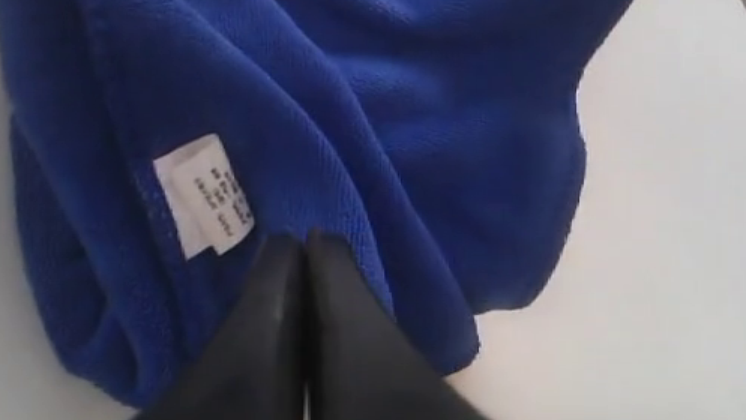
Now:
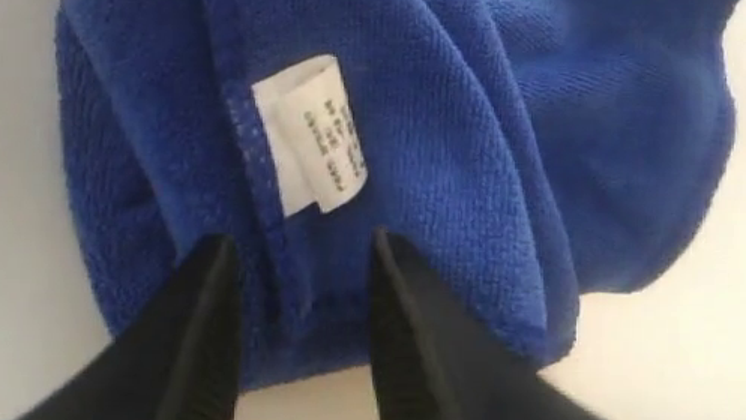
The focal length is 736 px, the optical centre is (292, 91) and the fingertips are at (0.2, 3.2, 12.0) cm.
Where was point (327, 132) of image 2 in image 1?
[215, 192]
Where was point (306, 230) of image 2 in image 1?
[205, 268]
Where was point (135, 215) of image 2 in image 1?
[72, 267]
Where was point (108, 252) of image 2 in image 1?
[55, 299]
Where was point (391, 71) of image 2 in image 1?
[264, 142]
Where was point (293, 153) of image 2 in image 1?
[188, 210]
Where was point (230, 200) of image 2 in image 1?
[139, 249]
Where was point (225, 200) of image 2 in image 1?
[136, 249]
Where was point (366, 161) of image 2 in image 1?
[252, 211]
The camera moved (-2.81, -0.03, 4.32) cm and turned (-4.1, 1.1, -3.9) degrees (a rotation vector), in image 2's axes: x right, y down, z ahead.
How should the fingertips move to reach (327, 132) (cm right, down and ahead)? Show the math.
Same point in image 1: (215, 192)
Lens distortion: small
With the camera's turn undone = (215, 192) rotated by (4.1, -1.1, 3.9) degrees = (196, 133)
Shift in x = 196 − 327 = -131 px
Pixels from centre = 196 − 292 = -96 px
Depth = (focal length × move right − pixels from centre × move ahead) ÷ shift = (736 × (-2.81) − (-96) × 4.32) ÷ (-131) = (-2068.16 − (-414.72)) ÷ (-131) = -1653.44 ÷ (-131) = 12.6 cm
Right of the camera = (x − centre x) × depth ÷ focal length = (327 − 292) × 12.6 ÷ 736 = 0.6 cm
Down from the camera = (y − centre y) × depth ÷ focal length = (132 − 91) × 12.6 ÷ 736 = 0.7 cm
From the fingertips = (right, down, depth) − fingertips = (0.6, 0.7, 12.6) − (0.2, 3.2, 12.0) = (0.4, -2.5, 0.6) cm
Is that point where the fingertips would close? no
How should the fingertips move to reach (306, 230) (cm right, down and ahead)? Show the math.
Same point in image 1: (205, 268)
Lens distortion: small
With the camera's turn undone = (205, 268) rotated by (4.1, -1.1, 3.9) degrees = (182, 207)
Shift in x = 182 − 306 = -124 px
Pixels from centre = 182 − 292 = -110 px
Depth = (focal length × move right − pixels from centre × move ahead) ÷ shift = (736 × (-2.81) − (-110) × 4.32) ÷ (-124) = (-2068.16 − (-475.2)) ÷ (-124) = -1592.96 ÷ (-124) = 12.8 cm
Right of the camera = (x − centre x) × depth ÷ focal length = (306 − 292) × 12.8 ÷ 736 = 0.2 cm
Down from the camera = (y − centre y) × depth ÷ focal length = (230 − 91) × 12.8 ÷ 736 = 2.4 cm
From the fingertips = (right, down, depth) − fingertips = (0.2, 2.4, 12.8) − (0.2, 3.2, 12.0) = (0.0, -0.8, 0.8) cm
Is that point where the fingertips would close? maybe
